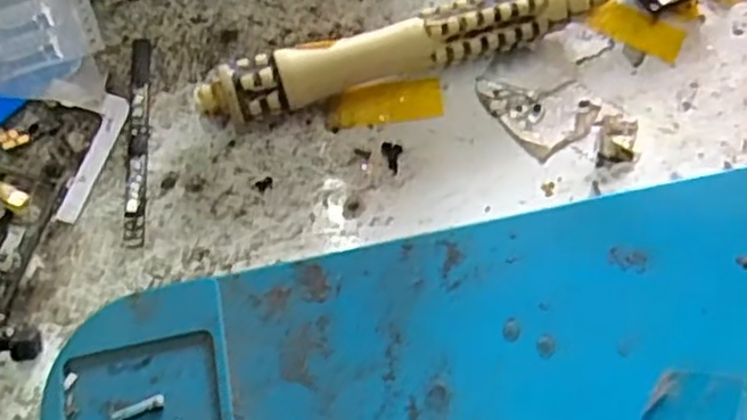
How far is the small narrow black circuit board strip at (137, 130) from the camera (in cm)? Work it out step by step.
Edge pixels: (142, 39), (133, 248)
Actual size ≈ 4.5 cm
Apparent size = √((142 - 133)² + (248 - 39)²) = 209 px
Focal length ≈ 760 px
Distance from the camera = focal length × actual size / apparent size = 760 × 4.5 / 209 = 16.4 cm
